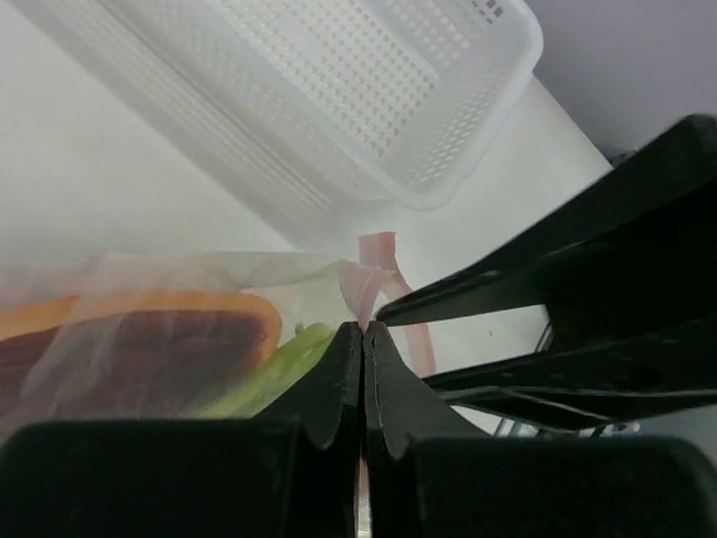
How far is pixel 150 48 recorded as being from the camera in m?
0.396

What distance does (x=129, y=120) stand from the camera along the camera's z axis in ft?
1.236

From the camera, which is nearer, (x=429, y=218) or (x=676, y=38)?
(x=429, y=218)

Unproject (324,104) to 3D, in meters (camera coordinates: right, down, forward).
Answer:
(-0.031, -0.151, 0.458)

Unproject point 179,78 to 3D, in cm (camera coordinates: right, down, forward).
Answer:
(-14.5, -15.5, 40.2)

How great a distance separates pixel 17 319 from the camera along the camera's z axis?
290 millimetres

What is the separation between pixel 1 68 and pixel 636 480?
1.444 ft

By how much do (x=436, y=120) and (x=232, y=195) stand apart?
21.0cm

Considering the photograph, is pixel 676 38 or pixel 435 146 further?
pixel 676 38

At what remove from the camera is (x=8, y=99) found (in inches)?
13.47

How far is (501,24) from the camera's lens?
1.539 feet

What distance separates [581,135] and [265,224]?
44.4 cm

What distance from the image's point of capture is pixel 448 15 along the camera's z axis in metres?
0.489

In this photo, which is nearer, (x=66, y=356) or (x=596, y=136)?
(x=66, y=356)

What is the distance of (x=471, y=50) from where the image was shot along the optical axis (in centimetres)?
49.8

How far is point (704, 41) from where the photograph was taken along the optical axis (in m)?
0.527

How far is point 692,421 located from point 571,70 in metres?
0.460
